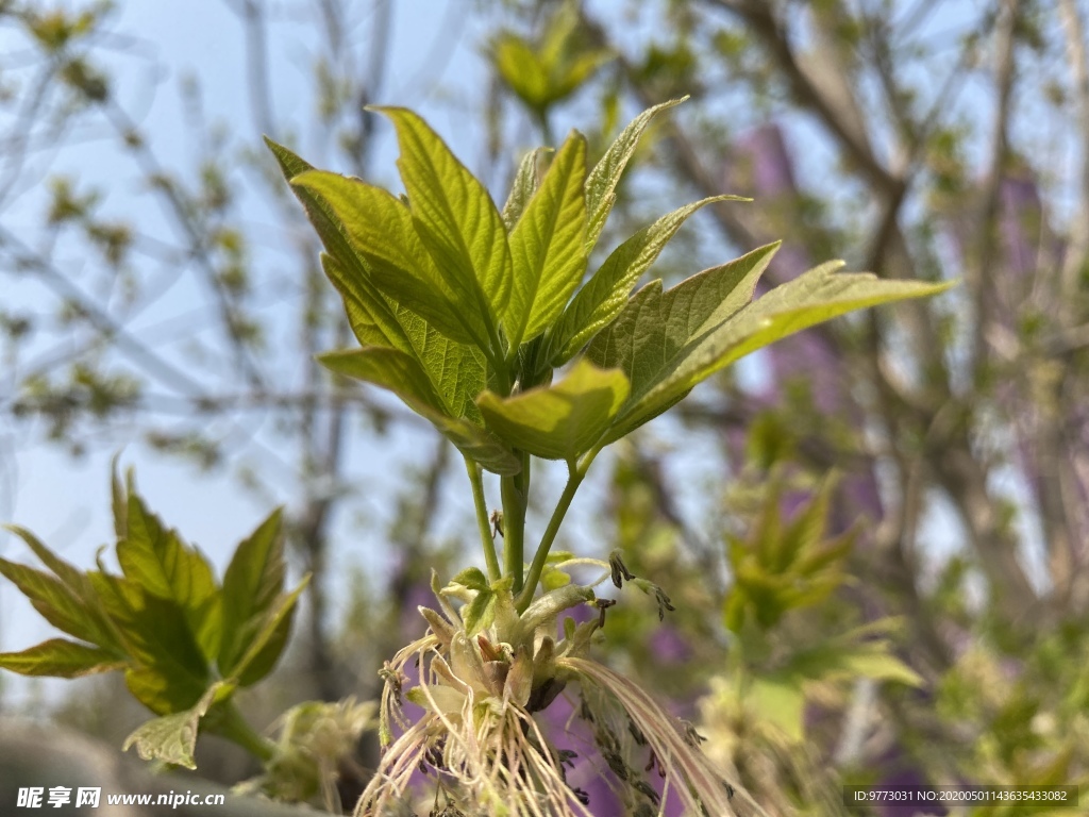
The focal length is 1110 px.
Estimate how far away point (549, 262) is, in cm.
15.0
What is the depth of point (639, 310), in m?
0.16
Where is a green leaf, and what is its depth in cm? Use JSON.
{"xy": [766, 329], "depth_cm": 12.7}
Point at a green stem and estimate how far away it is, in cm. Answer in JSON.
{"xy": [553, 530], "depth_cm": 14.9}
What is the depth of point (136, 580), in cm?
17.9
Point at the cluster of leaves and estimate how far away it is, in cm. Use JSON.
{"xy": [536, 307], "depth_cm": 15.4}
